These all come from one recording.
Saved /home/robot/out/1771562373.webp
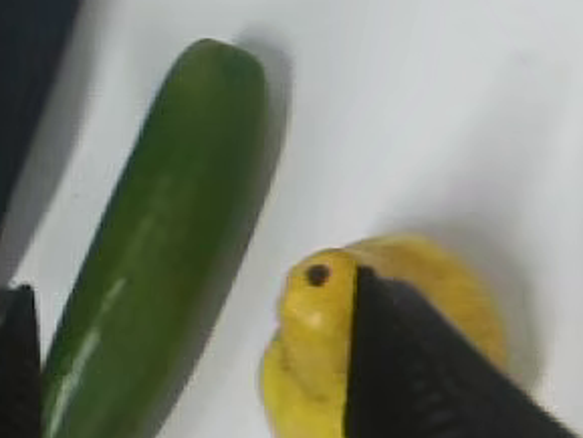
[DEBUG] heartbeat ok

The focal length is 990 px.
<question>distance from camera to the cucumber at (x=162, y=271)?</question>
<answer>approx. 13.1 in</answer>
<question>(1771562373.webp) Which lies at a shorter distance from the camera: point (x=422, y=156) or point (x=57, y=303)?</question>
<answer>point (x=422, y=156)</answer>
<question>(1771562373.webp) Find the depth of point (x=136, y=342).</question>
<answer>approx. 13.2 in</answer>
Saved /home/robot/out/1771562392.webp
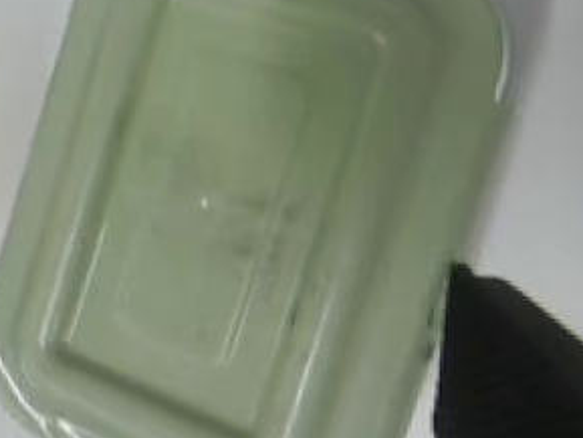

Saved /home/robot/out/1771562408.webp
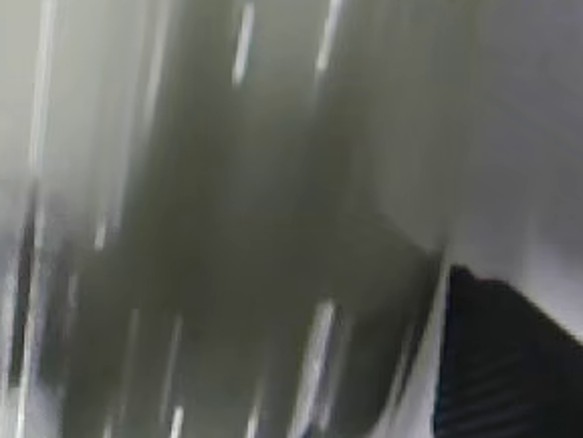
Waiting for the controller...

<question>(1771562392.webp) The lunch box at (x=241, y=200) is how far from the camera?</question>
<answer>approx. 8.5 in</answer>
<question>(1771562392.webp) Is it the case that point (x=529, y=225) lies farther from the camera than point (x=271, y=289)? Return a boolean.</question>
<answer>true</answer>
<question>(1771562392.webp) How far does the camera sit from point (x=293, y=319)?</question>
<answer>approx. 8.4 in</answer>
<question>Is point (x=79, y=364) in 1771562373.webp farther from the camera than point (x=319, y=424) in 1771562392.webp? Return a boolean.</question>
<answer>true</answer>
